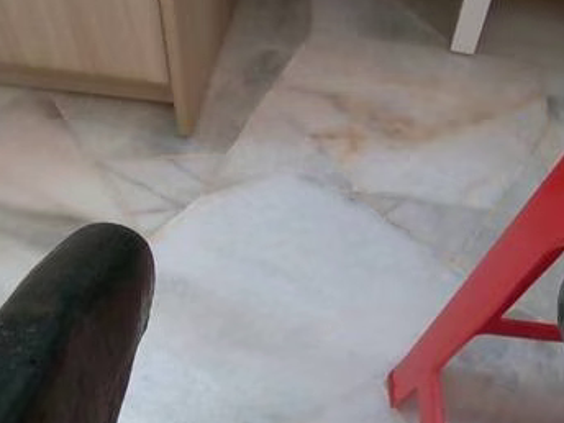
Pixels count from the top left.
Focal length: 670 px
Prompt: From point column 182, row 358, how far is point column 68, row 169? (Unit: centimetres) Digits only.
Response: 31.0

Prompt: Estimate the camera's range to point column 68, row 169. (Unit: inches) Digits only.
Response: 33.9

